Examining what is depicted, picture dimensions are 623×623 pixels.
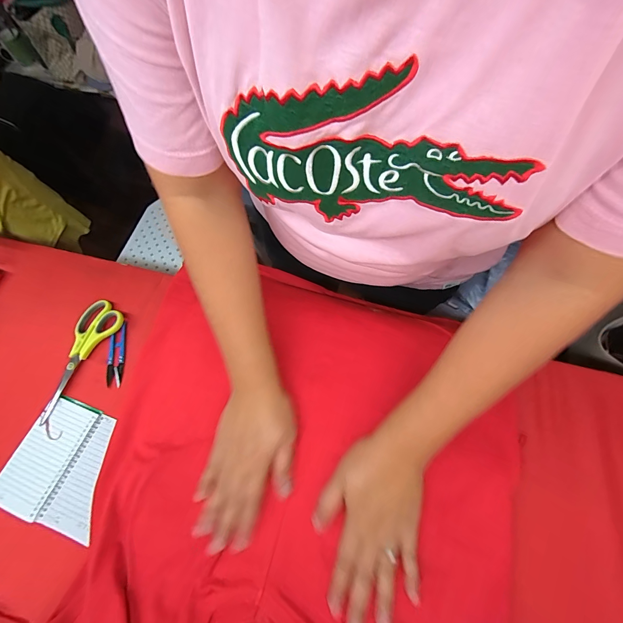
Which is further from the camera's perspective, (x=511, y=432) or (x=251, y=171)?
(x=511, y=432)

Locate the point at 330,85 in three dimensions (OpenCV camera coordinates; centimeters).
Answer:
(1.1, -12.4, 17.7)

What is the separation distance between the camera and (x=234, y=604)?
0.34 metres

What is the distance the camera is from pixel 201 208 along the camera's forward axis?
12.74 inches

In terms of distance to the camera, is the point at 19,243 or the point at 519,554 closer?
the point at 519,554

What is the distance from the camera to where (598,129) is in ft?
0.54

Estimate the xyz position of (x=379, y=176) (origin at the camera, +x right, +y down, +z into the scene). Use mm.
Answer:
(48, -94, 224)

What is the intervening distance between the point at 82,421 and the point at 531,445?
1.930 feet

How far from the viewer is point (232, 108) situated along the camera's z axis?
204mm

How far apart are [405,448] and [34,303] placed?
61.4cm

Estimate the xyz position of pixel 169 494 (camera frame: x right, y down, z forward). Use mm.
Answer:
(-170, 218, 383)

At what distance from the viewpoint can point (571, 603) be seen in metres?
0.33

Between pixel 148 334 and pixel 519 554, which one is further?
pixel 148 334

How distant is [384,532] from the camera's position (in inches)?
13.44

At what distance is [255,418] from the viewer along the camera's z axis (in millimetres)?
371

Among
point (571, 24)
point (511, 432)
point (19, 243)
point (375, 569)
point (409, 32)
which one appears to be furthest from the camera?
point (19, 243)

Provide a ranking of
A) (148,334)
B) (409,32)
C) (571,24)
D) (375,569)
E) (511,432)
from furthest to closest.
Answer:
(148,334) → (511,432) → (375,569) → (409,32) → (571,24)

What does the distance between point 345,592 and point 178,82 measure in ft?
1.60

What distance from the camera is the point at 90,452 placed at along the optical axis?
429 mm

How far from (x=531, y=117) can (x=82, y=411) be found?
1.849 feet

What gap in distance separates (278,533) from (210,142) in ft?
1.33

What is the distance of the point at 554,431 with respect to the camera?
0.41m

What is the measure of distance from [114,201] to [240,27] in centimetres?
192.4
